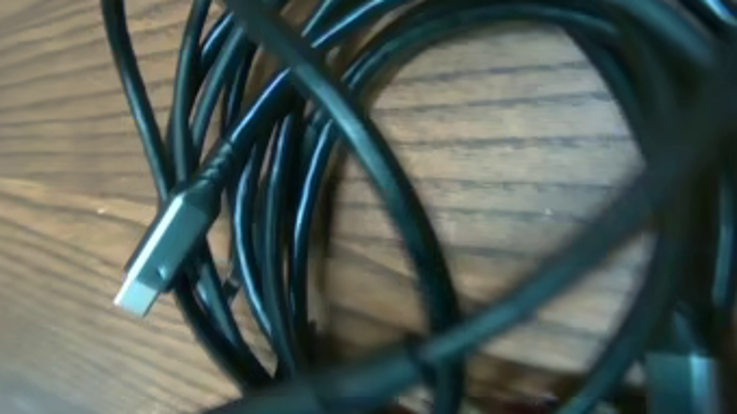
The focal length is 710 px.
real distance the spot at pixel [618, 107] to the coil @ [521, 211] (cm):
2.6
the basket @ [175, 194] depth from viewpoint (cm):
no basket in this image
d(the spot at pixel [445, 187], the spot at pixel [436, 29]) (cm):
3.3
the spot at pixel [506, 55] or the spot at pixel [636, 63] nearer camera:
spot at pixel [636, 63]
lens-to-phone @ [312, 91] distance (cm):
not in this picture
